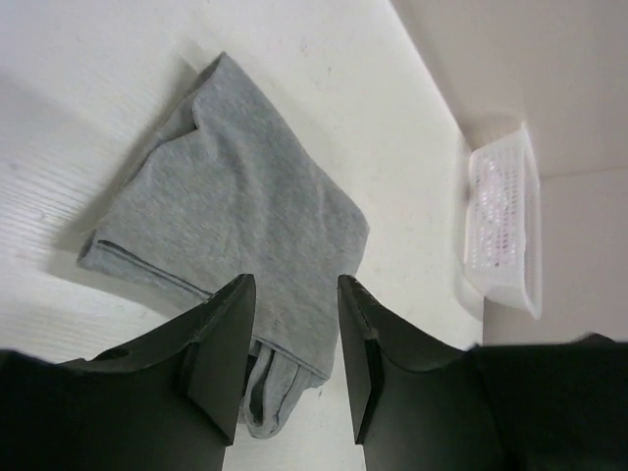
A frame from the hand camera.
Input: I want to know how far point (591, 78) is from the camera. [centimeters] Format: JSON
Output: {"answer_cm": 61.4}
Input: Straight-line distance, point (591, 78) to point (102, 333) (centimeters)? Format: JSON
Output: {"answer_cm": 76.9}
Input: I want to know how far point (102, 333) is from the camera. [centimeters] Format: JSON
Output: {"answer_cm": 20.5}
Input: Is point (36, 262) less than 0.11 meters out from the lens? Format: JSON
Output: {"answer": false}
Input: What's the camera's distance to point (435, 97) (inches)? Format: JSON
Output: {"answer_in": 25.2}
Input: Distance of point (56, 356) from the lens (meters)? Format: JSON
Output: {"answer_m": 0.187}
